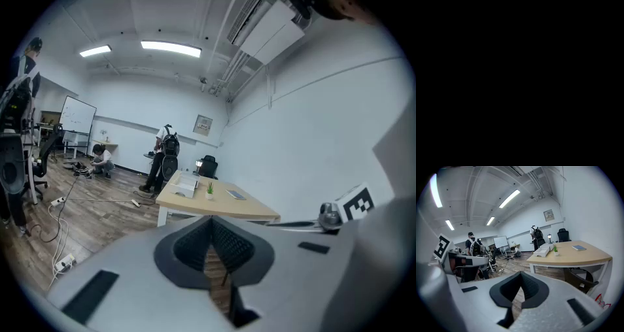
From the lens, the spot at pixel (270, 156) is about 1.09 metres away.
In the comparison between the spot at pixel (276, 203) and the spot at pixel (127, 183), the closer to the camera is the spot at pixel (276, 203).
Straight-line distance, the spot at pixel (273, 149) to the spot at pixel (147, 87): 3.71 metres.
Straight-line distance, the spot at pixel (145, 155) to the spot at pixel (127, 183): 0.80 metres.
